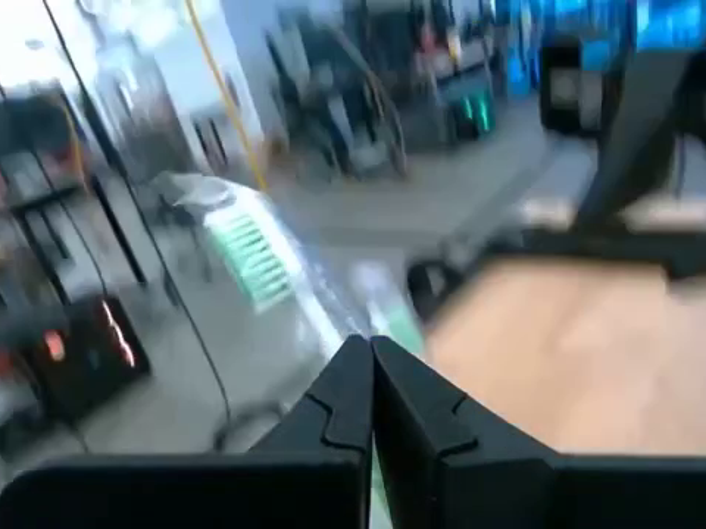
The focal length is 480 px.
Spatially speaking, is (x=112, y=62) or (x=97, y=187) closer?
(x=97, y=187)

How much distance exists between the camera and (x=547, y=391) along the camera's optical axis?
1.240 feet

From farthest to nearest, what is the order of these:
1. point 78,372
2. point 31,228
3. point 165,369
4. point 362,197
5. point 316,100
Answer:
point 316,100 > point 362,197 > point 31,228 > point 165,369 > point 78,372

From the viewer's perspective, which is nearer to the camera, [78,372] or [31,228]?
[78,372]

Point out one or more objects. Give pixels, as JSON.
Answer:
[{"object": "wrapped toothbrush", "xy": [265, 263]}]

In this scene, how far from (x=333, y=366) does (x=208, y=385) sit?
217.3cm

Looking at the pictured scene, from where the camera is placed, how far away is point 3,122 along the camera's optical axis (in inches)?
95.90

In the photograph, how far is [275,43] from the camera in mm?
4597

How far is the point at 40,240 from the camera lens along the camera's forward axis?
8.915ft

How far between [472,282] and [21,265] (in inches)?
114.77

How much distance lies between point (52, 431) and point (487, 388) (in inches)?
91.09

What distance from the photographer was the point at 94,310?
2136 millimetres

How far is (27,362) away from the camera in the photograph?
6.296 feet

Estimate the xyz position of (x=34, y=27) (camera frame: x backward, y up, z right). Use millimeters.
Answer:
(-3107, 1623, -2173)

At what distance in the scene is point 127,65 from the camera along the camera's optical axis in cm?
367.4

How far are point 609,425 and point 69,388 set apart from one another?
227.4 centimetres

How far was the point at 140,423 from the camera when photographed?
195.3 cm

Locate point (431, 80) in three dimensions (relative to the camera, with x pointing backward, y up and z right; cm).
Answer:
(-454.5, 173.6, 73.3)
